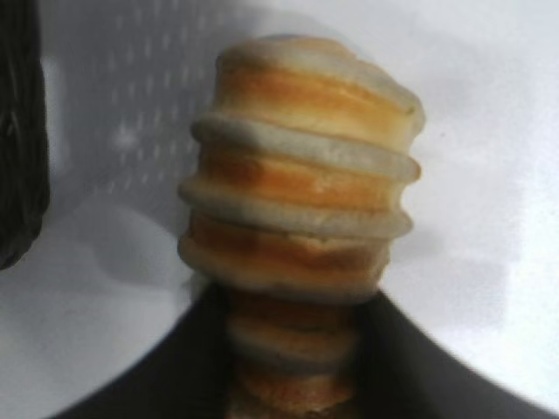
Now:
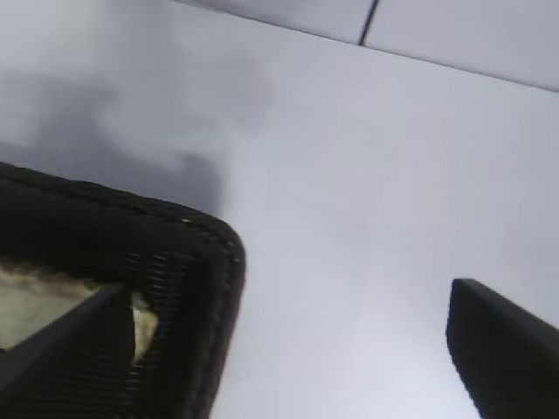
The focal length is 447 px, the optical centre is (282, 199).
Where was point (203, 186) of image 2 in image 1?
out of view
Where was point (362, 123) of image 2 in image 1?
out of view
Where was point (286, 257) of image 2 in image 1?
out of view
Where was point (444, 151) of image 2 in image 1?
out of view
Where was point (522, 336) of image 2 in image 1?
on the gripper
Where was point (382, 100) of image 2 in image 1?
out of view
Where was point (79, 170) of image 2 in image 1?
out of view
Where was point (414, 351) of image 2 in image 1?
out of view
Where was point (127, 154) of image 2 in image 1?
out of view
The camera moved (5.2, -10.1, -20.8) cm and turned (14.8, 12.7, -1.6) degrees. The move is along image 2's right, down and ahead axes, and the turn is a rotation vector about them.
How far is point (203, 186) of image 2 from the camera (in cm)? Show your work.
Same point in image 1: out of view, so can't triangulate
Depth by eye ≈ 37.7 cm
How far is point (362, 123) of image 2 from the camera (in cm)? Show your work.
Same point in image 1: out of view, so can't triangulate
Depth by eye ≈ 40.3 cm
